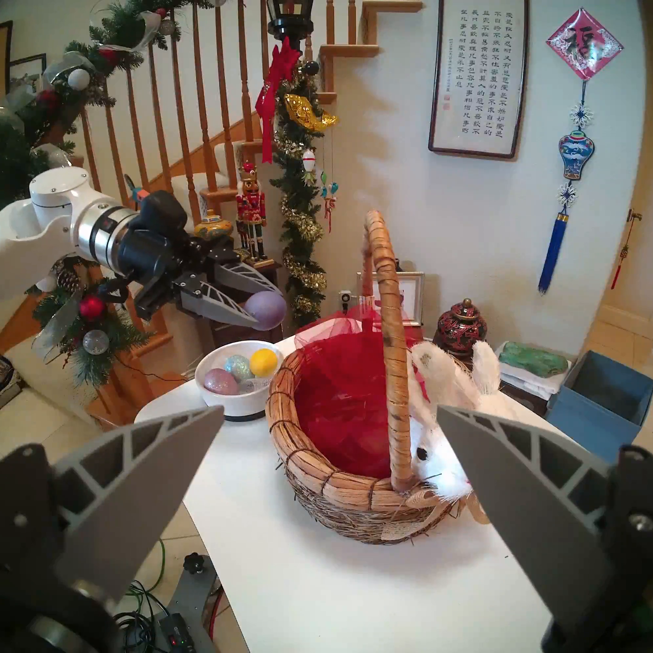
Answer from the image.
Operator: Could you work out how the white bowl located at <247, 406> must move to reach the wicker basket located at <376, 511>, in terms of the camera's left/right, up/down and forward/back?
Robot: Right: 147 mm / down: 27 mm / back: 199 mm.
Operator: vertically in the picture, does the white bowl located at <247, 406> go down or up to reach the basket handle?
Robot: Up.
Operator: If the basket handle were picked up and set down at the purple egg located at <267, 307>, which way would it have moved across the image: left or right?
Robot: Left.
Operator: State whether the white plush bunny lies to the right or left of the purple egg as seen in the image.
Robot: Right.
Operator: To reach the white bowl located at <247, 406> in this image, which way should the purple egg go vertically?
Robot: Down.
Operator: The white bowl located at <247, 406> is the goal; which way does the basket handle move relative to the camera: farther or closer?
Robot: Farther.
